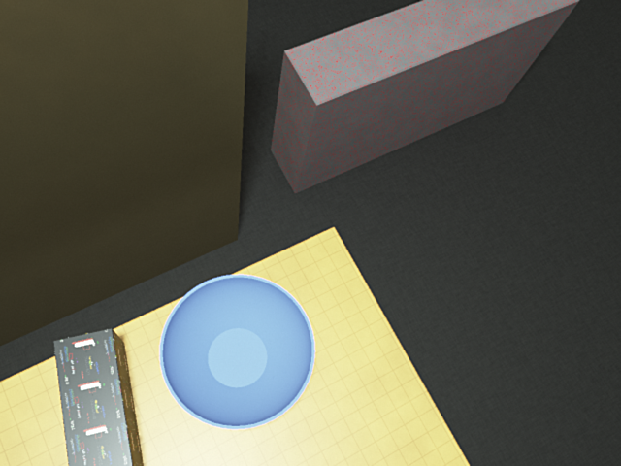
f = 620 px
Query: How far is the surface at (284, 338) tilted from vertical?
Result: 45°
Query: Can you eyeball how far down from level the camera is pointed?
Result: 68°
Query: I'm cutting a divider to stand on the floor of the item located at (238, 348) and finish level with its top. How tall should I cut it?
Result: 7 cm
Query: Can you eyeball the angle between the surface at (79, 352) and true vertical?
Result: 90°
